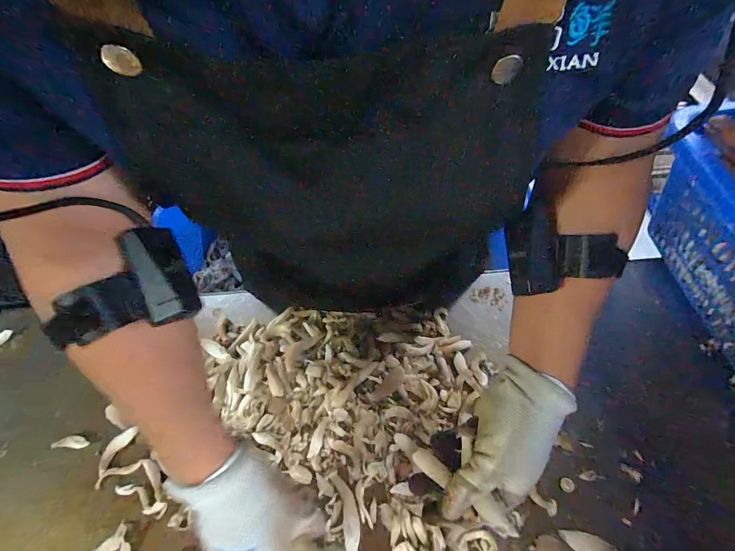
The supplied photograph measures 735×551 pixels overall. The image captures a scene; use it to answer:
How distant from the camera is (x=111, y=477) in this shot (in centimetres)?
38.4

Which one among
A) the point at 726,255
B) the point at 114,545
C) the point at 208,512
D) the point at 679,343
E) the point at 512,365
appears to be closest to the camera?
the point at 208,512

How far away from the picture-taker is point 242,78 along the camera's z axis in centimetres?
27.2

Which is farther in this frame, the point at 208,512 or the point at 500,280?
the point at 500,280

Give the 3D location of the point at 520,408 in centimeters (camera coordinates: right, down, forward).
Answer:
(12.9, 11.2, 28.1)

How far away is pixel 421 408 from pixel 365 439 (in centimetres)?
7.4

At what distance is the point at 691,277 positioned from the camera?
1.467 feet

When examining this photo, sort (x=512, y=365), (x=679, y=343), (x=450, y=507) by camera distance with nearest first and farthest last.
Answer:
1. (x=450, y=507)
2. (x=512, y=365)
3. (x=679, y=343)

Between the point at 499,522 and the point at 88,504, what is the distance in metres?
0.445

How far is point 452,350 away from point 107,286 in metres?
0.375

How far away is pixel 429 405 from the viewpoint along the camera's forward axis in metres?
0.397

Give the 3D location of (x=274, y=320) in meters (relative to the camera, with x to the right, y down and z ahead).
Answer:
(-0.134, 0.067, 0.481)

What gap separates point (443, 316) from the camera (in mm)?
477

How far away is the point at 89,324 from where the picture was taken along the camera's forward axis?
0.750 ft

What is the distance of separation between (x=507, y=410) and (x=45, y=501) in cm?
52.3

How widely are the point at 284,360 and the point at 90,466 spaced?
0.844 ft

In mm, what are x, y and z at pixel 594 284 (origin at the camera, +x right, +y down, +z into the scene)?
(193, 8, 285)

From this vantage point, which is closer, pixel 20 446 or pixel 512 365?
pixel 512 365

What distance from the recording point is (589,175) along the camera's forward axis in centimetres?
28.2

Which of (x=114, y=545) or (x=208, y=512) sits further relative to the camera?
(x=114, y=545)

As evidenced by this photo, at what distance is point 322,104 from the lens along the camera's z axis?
0.310m

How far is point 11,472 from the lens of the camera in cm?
39.8

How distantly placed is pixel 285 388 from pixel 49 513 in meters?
0.295
